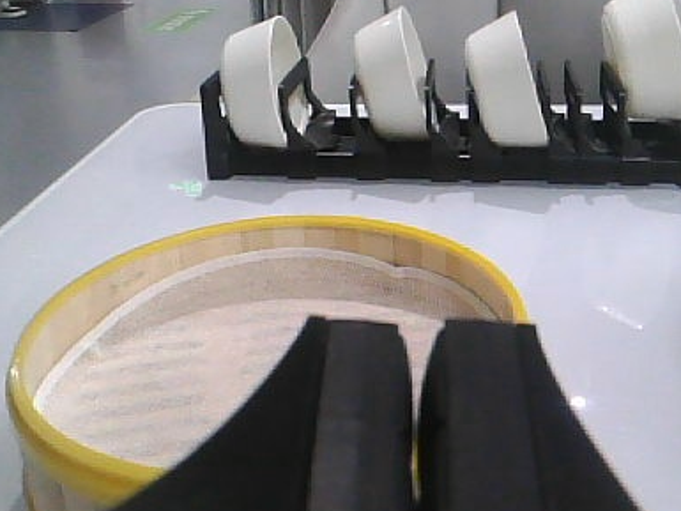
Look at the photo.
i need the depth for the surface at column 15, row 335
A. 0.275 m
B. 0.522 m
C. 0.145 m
B
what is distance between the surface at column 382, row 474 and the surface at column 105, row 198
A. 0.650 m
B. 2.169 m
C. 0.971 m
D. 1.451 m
A
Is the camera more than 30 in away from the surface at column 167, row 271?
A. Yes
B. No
B
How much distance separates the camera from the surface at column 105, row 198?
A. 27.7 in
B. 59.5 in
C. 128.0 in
A
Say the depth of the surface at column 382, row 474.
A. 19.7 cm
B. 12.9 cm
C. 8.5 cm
C
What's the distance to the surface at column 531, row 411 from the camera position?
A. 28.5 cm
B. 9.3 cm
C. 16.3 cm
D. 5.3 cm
B
